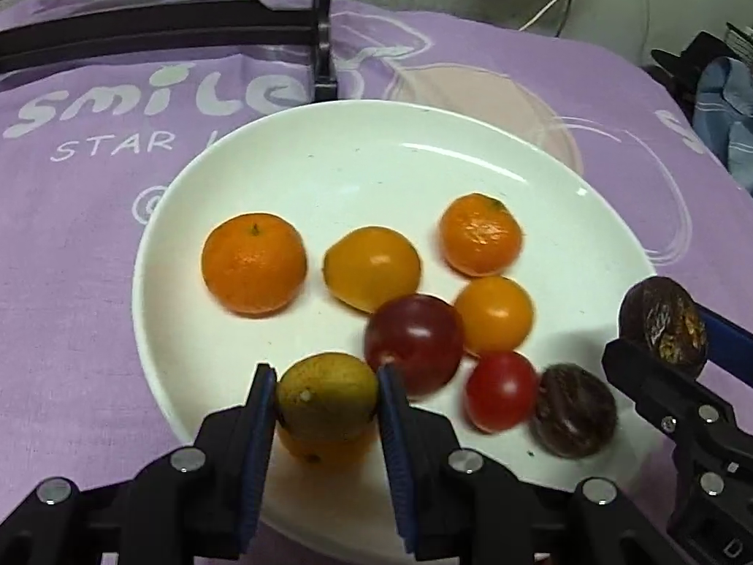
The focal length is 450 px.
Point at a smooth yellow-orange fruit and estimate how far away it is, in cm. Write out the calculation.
Location: (372, 267)
Edges: (328, 289), (414, 247)
Apparent size = sqrt((414 - 328)**2 + (289 - 247)**2) = 96 px
Real size ~ 4.0 cm
Depth = focal length * real size / apparent size = 450 * 4.0 / 96 = 18.8 cm
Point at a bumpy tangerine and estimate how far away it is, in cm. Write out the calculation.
Location: (253, 263)
Edges: (201, 265), (307, 265)
Apparent size = 307 - 201 = 106 px
Real size ~ 4.3 cm
Depth = focal length * real size / apparent size = 450 * 4.3 / 106 = 18.3 cm
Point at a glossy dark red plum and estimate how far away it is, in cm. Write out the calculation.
Location: (413, 340)
Edges: (376, 311), (457, 370)
Apparent size = sqrt((457 - 376)**2 + (370 - 311)**2) = 100 px
Real size ~ 3.7 cm
Depth = focal length * real size / apparent size = 450 * 3.7 / 100 = 16.6 cm
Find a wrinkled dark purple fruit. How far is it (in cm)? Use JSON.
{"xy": [573, 409], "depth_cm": 14.8}
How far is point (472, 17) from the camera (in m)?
0.90
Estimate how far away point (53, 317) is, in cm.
18.2
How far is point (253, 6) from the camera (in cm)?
30.8
